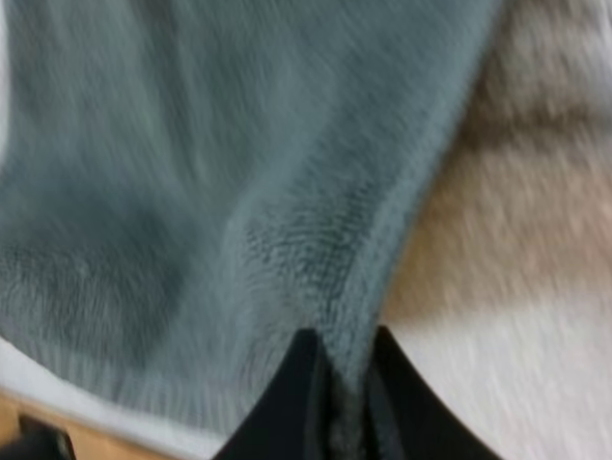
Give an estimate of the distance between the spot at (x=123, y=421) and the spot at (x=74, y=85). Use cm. 20.5
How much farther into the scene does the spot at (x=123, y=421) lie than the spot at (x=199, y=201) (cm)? 16.7
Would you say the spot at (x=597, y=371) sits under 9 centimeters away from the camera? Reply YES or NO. NO
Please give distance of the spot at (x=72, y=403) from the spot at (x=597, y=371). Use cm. 32.1
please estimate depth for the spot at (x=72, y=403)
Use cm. 38.8
